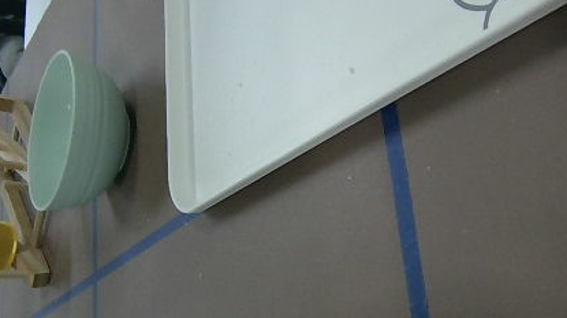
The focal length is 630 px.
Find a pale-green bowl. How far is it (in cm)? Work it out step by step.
Position in the image: (78, 138)
Edge pixels: (69, 206), (90, 63)
Apparent size = sqrt((90 - 69)^2 + (206 - 63)^2) = 145 px
True size: about 11.7 cm
Distance = focal length * true size / apparent size = 630 * 11.7 / 145 = 50.8 cm
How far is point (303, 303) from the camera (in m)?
0.32
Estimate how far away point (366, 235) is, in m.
0.29
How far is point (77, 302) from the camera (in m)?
0.60
